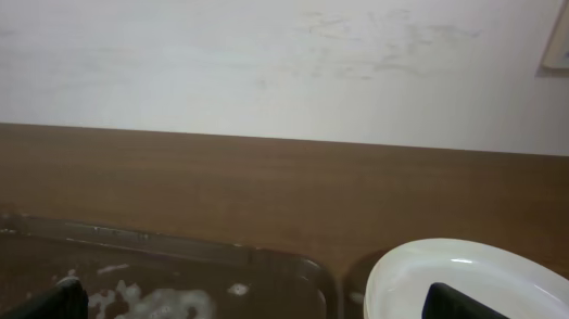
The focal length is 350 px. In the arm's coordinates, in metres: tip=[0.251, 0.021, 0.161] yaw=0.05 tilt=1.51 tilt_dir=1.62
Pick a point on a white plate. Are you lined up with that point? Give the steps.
White plate: pixel (496, 276)
Where the gripper would land if lowered straight down: below the image
Gap right in the image ≈ 0.219 m
Gap up in the image ≈ 0.168 m
Image right, in the arm's axes = (cos(yaw), sin(yaw)) = (cos(0.05), sin(0.05)) = (0.999, 0.050)
Image up, in the arm's axes = (-sin(yaw), cos(yaw)) = (-0.050, 0.999)
Move = gap right × image right + gap up × image up = 0.219 × (0.999, 0.050) + 0.168 × (-0.050, 0.999) = (0.210, 0.179) m
New position = tip + move = (0.251, 0.021) + (0.210, 0.179) = (0.461, 0.200) m
Distance to move = √(0.210² + 0.179²) = 0.276 m
Lined up (within 0.02 m)? 0.276 ≥ 0.02, so no
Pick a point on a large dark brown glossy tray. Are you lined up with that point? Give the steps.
Large dark brown glossy tray: pixel (248, 302)
Where the gripper would land if lowered straight down: below the image
Gap right in the image ≈ -0.006 m
Gap up in the image ≈ 0.151 m
Image right, in the arm's axes = (cos(yaw), sin(yaw)) = (cos(0.05), sin(0.05)) = (0.999, 0.050)
Image up, in the arm's axes = (-sin(yaw), cos(yaw)) = (-0.050, 0.999)
Move = gap right × image right + gap up × image up = -0.006 × (0.999, 0.050) + 0.151 × (-0.050, 0.999) = (-0.014, 0.151) m
New position = tip + move = (0.251, 0.021) + (-0.014, 0.151) = (0.237, 0.172) m
Distance to move = √((-0.014)² + 0.151²) = 0.152 m
Lined up (within 0.02 m)? 0.152 ≥ 0.02, so no
